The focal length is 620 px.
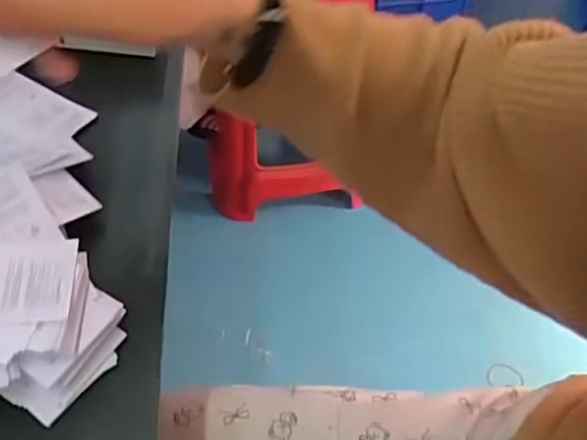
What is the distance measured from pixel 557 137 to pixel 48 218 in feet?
1.005

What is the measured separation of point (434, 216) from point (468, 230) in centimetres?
2.8

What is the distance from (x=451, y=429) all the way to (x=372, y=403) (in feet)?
0.217

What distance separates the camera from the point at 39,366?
33.8cm

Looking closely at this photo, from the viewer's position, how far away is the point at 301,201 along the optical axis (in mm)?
1310

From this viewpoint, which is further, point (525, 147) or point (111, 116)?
point (111, 116)

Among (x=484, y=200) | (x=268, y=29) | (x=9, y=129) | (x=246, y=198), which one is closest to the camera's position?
(x=268, y=29)

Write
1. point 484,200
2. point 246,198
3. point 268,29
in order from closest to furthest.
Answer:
point 268,29 → point 484,200 → point 246,198

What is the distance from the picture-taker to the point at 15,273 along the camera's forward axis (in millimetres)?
354

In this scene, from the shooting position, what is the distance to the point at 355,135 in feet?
1.283

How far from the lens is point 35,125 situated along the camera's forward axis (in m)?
0.483

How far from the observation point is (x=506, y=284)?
47.7cm

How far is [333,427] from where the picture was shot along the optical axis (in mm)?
501

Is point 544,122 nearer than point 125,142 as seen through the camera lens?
Yes

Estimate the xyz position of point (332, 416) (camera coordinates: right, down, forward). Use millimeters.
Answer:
(31, 161, 510)

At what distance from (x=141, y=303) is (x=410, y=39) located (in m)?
0.271

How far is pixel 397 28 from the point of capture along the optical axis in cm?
38.8

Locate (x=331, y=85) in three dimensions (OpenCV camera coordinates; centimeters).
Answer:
(2.1, -7.7, 36.3)

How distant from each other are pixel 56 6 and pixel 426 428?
1.337 feet

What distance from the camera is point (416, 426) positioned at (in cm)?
50.6

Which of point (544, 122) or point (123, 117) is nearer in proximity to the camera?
point (544, 122)

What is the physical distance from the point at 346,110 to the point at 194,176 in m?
1.076

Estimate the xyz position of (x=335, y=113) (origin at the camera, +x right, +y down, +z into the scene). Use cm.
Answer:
(2.4, -6.3, 37.5)
